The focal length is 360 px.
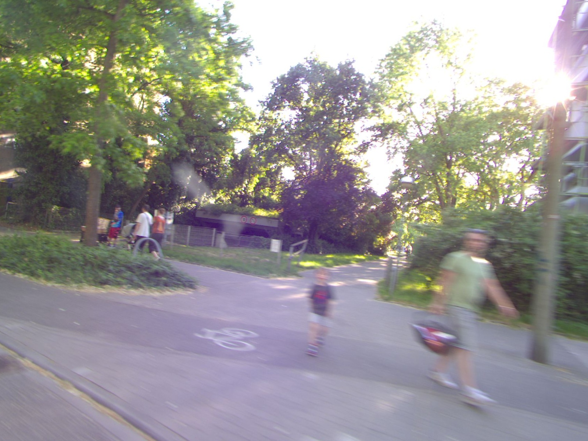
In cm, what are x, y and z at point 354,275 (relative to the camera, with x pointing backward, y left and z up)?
(-1581, -258, -228)

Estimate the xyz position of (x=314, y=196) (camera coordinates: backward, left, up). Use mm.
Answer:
(-23104, -1242, 1429)

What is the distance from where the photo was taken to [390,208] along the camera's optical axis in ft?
140

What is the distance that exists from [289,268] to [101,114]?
7685 millimetres

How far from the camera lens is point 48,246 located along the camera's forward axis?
28.1 feet

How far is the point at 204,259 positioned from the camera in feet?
42.3

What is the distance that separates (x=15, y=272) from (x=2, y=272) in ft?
0.98

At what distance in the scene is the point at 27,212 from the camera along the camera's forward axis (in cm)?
1808

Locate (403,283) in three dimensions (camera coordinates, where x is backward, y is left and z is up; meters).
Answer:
(-13.30, -3.96, -2.21)

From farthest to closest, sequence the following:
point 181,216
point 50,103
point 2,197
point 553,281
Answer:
1. point 181,216
2. point 2,197
3. point 50,103
4. point 553,281

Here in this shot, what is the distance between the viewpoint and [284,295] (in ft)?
29.2

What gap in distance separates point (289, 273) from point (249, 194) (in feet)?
77.5

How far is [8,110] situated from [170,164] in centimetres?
1671

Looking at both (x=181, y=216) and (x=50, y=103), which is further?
(x=181, y=216)

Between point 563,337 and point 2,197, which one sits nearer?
point 563,337

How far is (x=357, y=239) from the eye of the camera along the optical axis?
36774mm

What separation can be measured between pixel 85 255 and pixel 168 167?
1712cm

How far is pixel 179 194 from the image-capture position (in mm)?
25464

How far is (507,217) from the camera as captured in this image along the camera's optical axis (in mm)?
10320

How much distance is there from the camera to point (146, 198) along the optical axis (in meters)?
23.7

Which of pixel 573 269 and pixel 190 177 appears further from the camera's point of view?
pixel 190 177

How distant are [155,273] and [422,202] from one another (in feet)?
155

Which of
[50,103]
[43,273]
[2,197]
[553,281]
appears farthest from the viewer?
[2,197]
